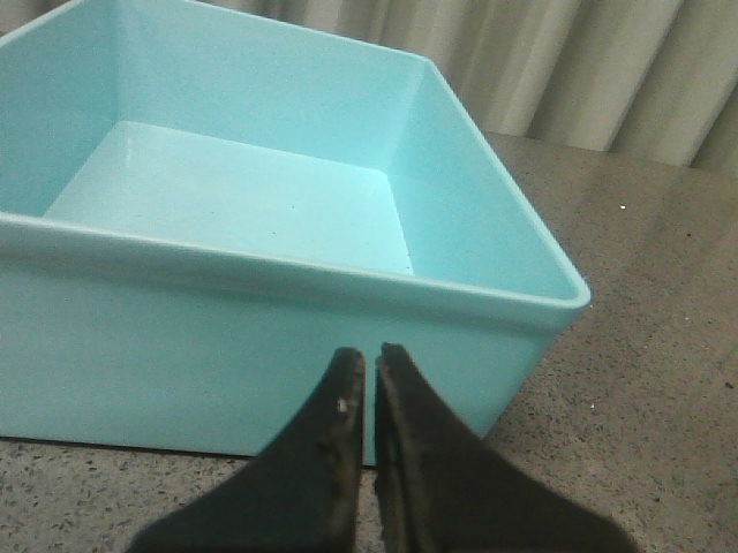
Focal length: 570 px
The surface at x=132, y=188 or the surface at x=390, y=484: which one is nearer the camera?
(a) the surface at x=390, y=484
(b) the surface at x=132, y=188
a
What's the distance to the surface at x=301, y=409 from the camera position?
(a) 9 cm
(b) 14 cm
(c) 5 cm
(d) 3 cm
a
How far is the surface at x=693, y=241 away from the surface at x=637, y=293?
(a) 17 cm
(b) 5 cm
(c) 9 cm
a
